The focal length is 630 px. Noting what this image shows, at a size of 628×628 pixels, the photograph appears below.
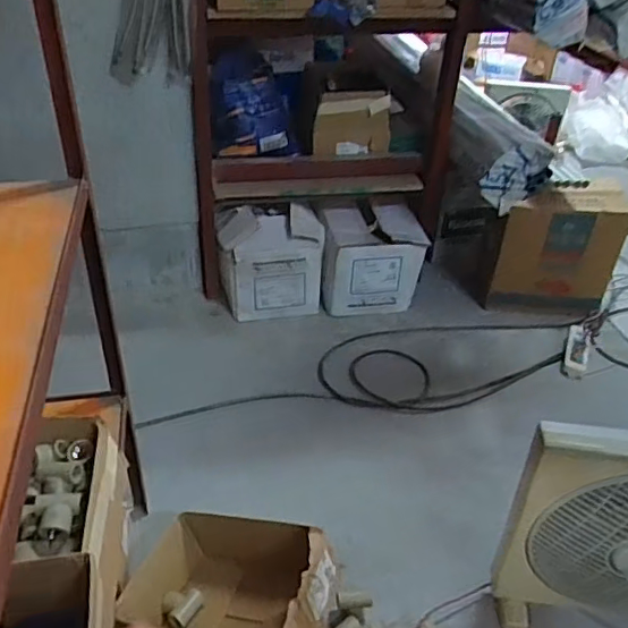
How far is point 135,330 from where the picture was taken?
63.68 inches

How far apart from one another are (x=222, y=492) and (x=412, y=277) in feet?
2.468

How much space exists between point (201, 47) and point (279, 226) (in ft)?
1.534

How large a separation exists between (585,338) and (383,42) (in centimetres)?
100.2

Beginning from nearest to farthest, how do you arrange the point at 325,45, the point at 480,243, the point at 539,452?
the point at 539,452, the point at 480,243, the point at 325,45

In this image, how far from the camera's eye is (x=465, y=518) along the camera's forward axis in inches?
50.35

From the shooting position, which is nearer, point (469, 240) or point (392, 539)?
point (392, 539)

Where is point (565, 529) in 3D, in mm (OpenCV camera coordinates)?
(390, 335, 982)

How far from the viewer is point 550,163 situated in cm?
136.9

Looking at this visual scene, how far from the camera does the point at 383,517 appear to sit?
1338 millimetres

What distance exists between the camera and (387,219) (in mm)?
1713

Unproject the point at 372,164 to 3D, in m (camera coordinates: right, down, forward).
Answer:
(0.150, -0.383, 1.624)

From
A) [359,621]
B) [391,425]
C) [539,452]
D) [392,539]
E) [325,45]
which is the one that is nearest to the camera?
[539,452]

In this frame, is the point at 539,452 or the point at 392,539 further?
the point at 392,539

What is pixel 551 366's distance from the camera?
5.219ft

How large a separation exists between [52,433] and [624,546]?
868 mm

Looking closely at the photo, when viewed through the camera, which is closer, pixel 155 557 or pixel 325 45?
pixel 155 557

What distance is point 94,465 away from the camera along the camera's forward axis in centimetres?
82.8

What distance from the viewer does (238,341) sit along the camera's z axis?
167.5 centimetres

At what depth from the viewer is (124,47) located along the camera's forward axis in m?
1.327

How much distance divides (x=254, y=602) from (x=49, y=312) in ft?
2.363

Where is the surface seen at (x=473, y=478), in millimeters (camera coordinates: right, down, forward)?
(334, 346, 1326)

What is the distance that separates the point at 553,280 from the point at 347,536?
841 millimetres
